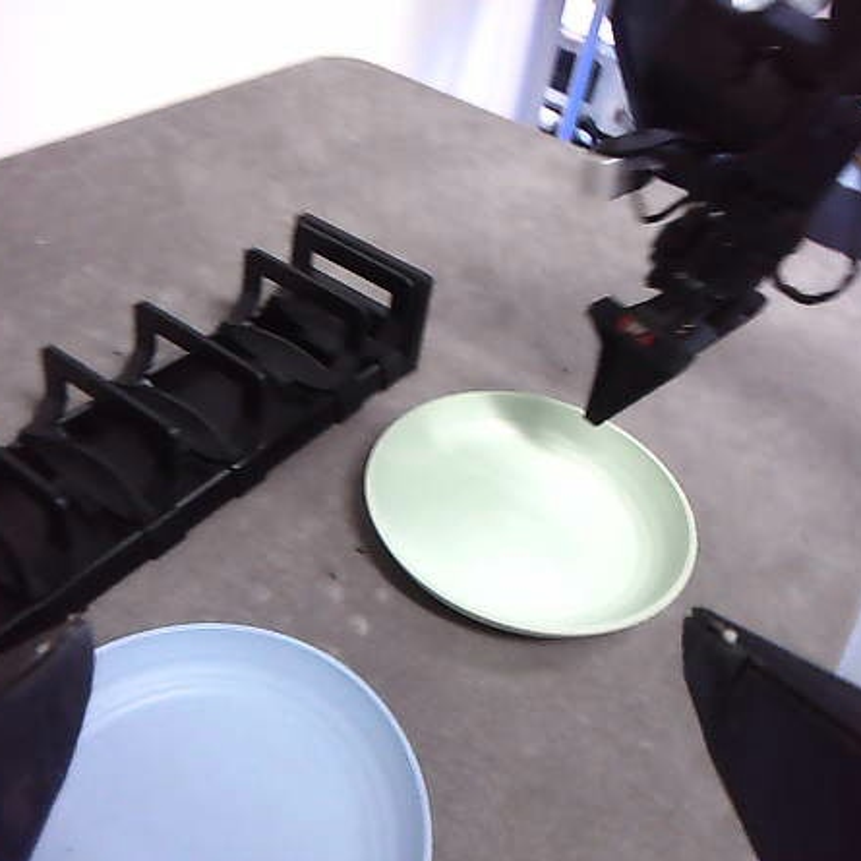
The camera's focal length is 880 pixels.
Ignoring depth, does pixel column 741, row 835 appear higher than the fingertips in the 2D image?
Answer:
no
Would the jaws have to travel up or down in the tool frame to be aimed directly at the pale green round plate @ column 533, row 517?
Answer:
down
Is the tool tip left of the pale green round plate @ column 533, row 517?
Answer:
yes
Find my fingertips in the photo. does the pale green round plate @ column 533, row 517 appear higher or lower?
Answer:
higher
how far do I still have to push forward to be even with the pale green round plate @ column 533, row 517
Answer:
38.5 cm
